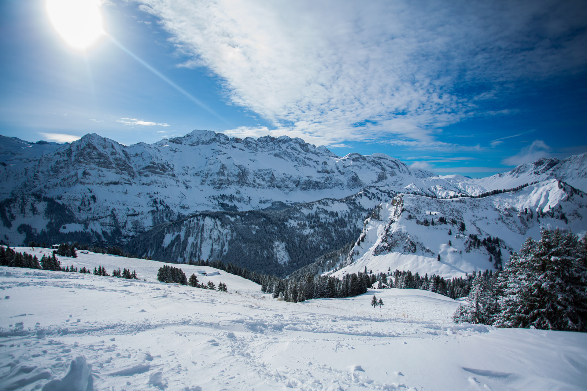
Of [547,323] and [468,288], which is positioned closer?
[547,323]

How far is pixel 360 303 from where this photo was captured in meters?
36.1

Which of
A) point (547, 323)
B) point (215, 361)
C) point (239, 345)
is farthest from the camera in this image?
point (547, 323)

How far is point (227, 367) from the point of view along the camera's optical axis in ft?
21.5

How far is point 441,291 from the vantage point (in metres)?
60.3

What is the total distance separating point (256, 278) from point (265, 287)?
22.3 m

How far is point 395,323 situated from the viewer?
15742mm

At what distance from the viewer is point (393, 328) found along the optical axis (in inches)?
520

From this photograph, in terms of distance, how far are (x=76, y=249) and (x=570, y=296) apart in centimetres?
8612

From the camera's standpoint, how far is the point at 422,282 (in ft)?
224

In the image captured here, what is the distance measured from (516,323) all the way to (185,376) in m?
16.8

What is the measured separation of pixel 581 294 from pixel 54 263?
187 feet

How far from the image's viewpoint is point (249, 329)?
1115 centimetres

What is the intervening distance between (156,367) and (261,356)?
315 centimetres

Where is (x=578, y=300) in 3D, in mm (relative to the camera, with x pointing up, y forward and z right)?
(-5196, 11164, 14107)

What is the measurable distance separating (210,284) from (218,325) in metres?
34.0

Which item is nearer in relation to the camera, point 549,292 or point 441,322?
point 549,292

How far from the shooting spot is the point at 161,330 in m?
9.59

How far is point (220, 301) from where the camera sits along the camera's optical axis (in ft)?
61.7

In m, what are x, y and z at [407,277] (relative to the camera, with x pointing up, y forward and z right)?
(-23.13, 63.34, 32.06)

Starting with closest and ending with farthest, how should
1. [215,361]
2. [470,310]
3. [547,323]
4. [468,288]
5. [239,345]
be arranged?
[215,361] → [239,345] → [547,323] → [470,310] → [468,288]

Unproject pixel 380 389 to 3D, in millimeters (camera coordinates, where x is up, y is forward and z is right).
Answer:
(-4899, 5707, 2208)

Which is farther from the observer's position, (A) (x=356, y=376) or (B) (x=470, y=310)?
(B) (x=470, y=310)
